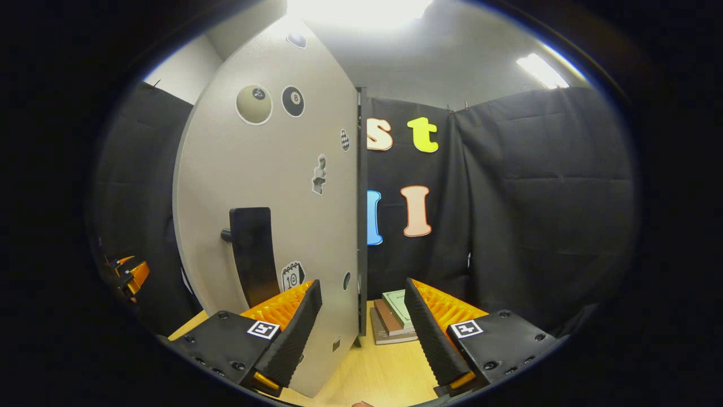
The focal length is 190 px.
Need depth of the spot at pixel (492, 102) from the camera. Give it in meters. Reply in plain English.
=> From the lens, the spot at pixel (492, 102) is about 0.672 m away.
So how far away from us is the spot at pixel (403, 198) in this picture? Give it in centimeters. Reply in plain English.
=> Along the camera's viewing axis, the spot at pixel (403, 198) is 90.0 cm out.
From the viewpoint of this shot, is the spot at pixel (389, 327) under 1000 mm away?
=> yes
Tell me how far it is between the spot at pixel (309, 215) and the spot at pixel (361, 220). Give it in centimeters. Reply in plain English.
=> Measured in 3D, the distance from the spot at pixel (309, 215) to the spot at pixel (361, 220) is 19.4 cm.
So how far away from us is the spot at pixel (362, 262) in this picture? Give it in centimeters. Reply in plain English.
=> The distance between the lens and the spot at pixel (362, 262) is 42.8 cm.
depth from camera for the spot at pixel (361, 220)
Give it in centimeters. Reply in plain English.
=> Relative to the camera, the spot at pixel (361, 220) sits at a depth of 41.7 cm.
